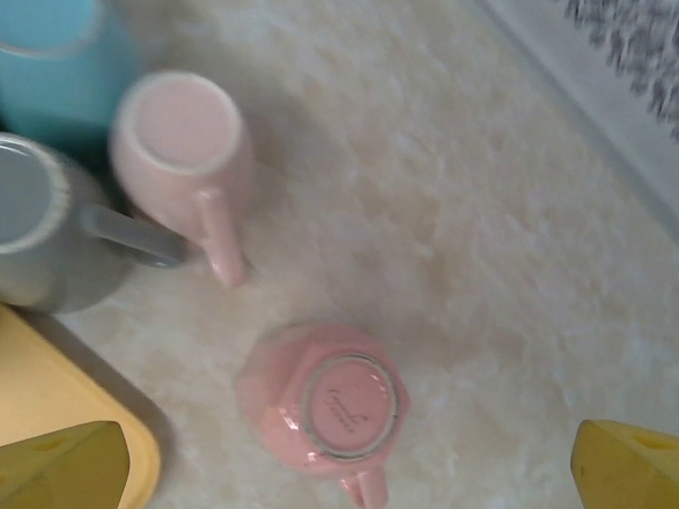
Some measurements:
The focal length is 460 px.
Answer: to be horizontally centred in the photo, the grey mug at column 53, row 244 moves right.
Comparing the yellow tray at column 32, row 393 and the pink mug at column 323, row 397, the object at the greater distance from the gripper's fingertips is the yellow tray.
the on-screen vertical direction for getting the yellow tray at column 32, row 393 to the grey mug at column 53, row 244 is up
